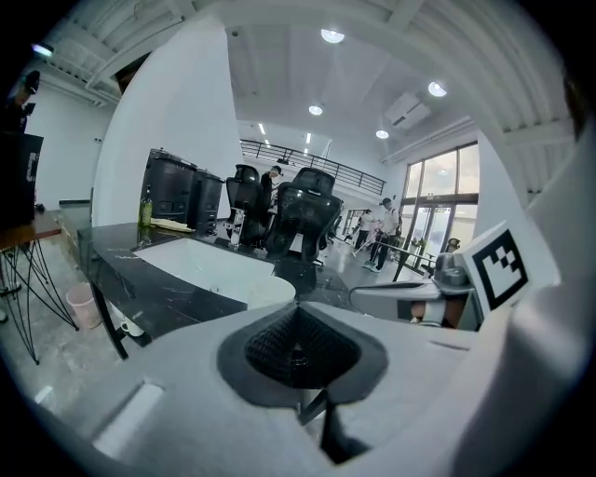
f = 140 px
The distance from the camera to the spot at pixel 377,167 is 17.1 ft.
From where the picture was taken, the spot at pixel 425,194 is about 13.3 ft away.
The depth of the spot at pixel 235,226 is 2.0 ft.
